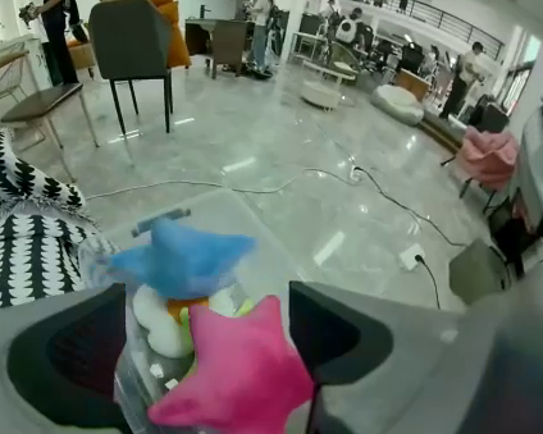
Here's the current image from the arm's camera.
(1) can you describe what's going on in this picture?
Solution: a gripper is reaching over a clear plastic bin with colorful plush items in it or just above it. the bin sits on a shiny tiled floor with cables running across it. chairs, tables and a few people are in the background of the large room.
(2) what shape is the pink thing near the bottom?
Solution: it's shaped like a star with rounded points.
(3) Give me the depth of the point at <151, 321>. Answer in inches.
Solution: 18.8 inches
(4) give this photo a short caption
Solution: gripper over a bin of soft toys
